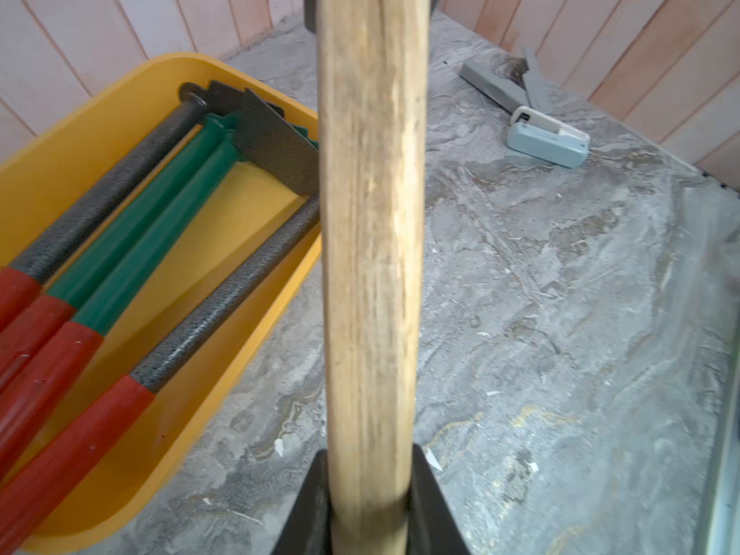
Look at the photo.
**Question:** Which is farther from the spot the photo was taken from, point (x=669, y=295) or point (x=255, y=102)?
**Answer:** point (x=669, y=295)

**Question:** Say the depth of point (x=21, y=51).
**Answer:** about 29.1 centimetres

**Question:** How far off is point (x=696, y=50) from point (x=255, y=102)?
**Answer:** about 59.4 centimetres

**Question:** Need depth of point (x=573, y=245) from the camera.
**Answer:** about 37.9 centimetres

